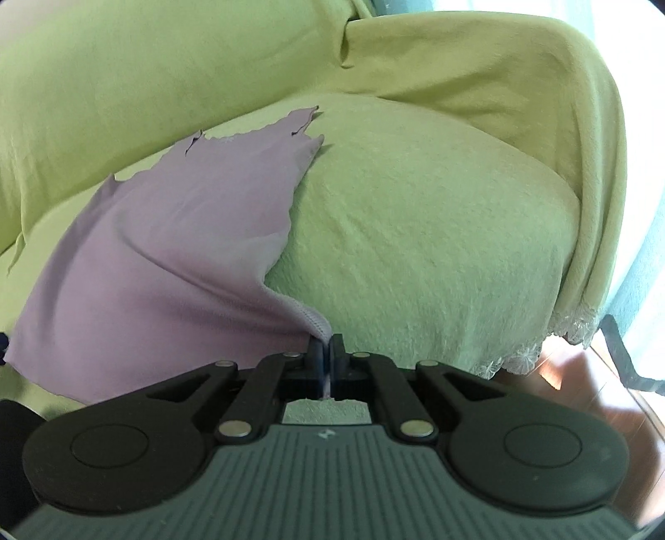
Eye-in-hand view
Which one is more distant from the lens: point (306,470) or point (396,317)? point (396,317)
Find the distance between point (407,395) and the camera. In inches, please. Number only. 2.8
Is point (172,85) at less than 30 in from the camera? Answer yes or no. Yes
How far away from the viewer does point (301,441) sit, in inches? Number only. 2.2
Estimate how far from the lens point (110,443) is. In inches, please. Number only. 1.8
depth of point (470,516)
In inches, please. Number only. 1.3
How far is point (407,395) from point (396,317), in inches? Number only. 5.1
